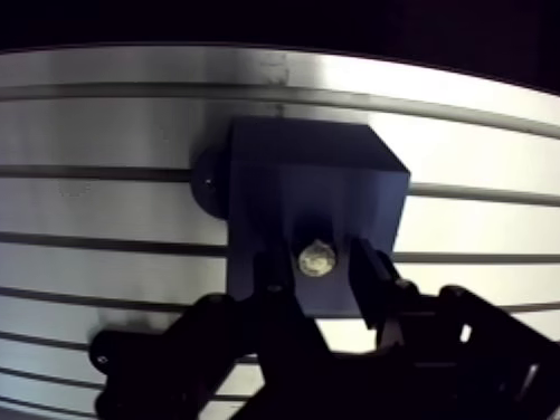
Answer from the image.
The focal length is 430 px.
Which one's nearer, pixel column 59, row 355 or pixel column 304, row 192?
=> pixel column 304, row 192
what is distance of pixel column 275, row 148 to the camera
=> 18 cm
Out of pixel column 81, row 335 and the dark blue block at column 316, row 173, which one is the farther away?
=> pixel column 81, row 335
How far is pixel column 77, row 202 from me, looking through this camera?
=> 24 cm
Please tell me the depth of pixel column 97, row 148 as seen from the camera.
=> 23 cm
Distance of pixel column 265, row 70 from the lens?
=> 22 cm
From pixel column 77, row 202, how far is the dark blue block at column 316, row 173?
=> 16 cm
